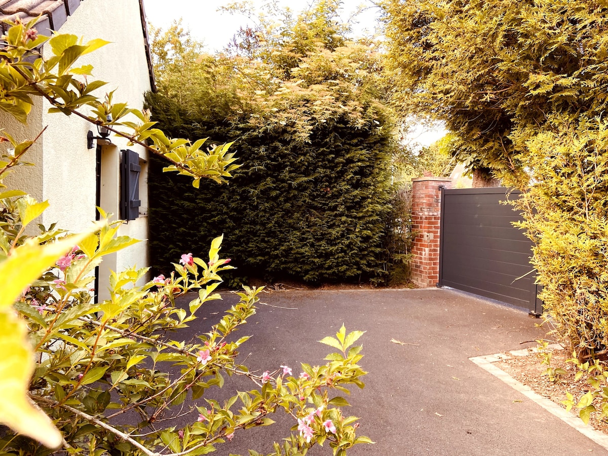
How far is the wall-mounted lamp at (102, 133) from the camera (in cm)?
352.5
